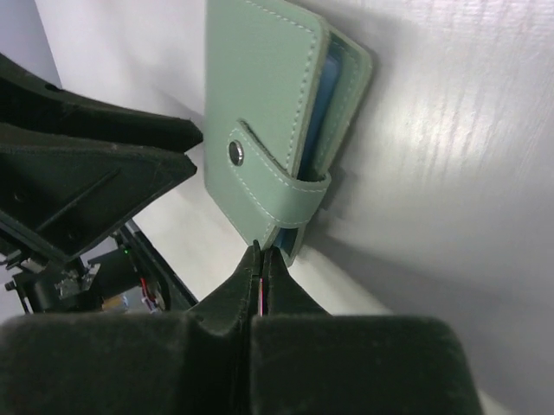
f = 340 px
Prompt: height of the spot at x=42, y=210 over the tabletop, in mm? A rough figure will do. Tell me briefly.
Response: Measured up from the tabletop, the spot at x=42, y=210 is at 90 mm.

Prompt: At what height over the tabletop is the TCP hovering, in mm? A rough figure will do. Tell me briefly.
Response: The fingertips are 20 mm off the tabletop.

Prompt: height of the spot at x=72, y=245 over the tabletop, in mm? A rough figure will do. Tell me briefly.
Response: Measured up from the tabletop, the spot at x=72, y=245 is at 84 mm.

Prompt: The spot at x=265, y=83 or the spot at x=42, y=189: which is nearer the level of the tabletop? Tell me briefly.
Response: Of the spot at x=265, y=83 and the spot at x=42, y=189, the spot at x=265, y=83 is lower.

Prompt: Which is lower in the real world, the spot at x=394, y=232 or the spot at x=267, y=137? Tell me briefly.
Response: The one that's lower is the spot at x=394, y=232.

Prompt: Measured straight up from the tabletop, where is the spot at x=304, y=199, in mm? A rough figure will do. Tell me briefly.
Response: The spot at x=304, y=199 is 22 mm above the tabletop.

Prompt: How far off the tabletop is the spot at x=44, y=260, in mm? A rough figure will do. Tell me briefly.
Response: The spot at x=44, y=260 is 98 mm above the tabletop.

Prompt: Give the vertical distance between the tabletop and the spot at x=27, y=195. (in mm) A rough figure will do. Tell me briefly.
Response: Measured up from the tabletop, the spot at x=27, y=195 is at 93 mm.

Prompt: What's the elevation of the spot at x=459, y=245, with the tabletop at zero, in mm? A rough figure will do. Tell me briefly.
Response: The spot at x=459, y=245 is 0 mm above the tabletop.

